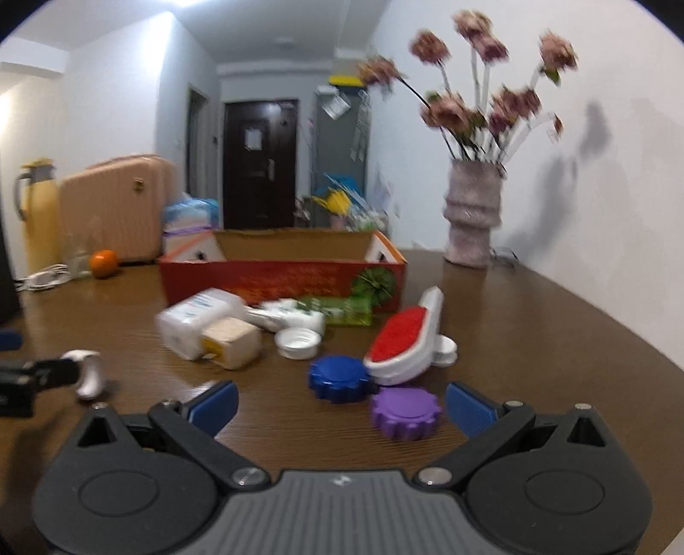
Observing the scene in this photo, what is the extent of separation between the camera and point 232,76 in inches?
141.48

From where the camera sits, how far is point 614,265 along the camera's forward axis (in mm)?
442

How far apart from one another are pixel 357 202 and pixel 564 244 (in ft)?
6.966

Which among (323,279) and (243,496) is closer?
(243,496)

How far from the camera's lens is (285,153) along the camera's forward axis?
4.299 meters

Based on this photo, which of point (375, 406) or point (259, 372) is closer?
point (375, 406)

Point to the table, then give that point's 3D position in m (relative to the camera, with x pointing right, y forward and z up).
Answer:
(535,325), at (0.280, 0.407, -0.023)

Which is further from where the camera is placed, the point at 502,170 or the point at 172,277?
the point at 502,170

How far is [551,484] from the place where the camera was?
1.83 inches

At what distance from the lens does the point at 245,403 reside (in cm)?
24.7

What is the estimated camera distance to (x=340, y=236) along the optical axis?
59.9 cm

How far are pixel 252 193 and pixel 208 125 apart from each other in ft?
4.183

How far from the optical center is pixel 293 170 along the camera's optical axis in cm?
441.1

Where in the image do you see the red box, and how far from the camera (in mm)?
(282, 273), 389 mm

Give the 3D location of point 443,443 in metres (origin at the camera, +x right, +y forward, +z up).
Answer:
(0.074, 0.214, -0.100)

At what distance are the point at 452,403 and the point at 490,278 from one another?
1.796 feet

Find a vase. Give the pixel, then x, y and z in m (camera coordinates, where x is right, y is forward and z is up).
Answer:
(473, 214), at (0.274, 0.619, 0.203)

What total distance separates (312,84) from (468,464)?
16.756 ft

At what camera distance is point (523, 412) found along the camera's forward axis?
8.2 cm

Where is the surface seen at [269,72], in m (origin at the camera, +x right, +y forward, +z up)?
(-1.107, 3.687, 3.530)
